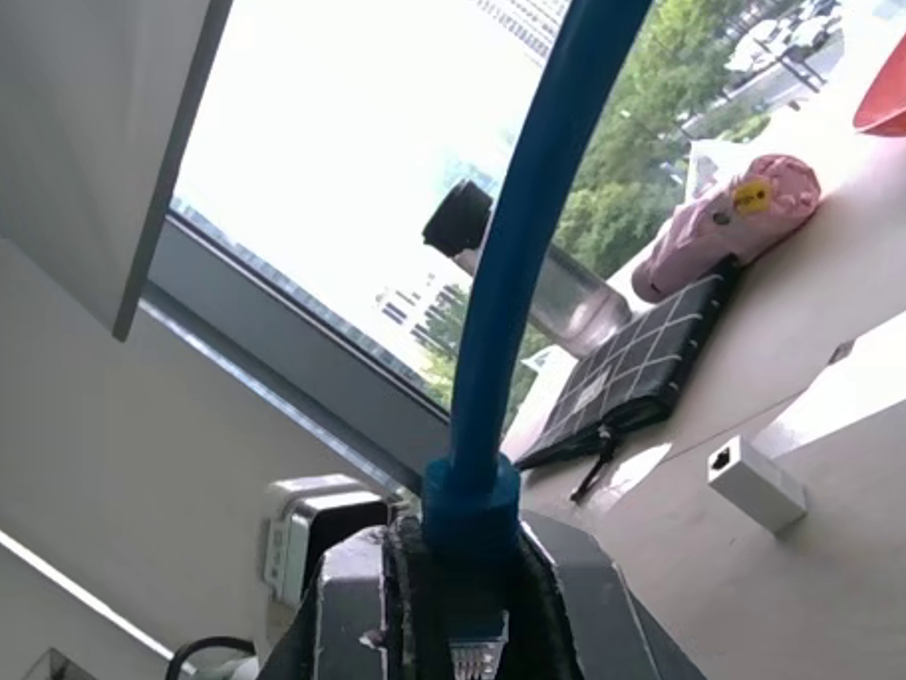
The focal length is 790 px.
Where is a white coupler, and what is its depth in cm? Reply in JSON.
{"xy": [755, 484], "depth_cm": 29.7}
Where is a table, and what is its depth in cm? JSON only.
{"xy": [859, 643], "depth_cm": 23.5}
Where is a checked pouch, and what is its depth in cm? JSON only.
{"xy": [638, 372], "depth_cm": 51.7}
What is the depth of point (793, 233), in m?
0.486
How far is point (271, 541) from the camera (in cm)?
27.7
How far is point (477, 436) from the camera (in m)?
0.079
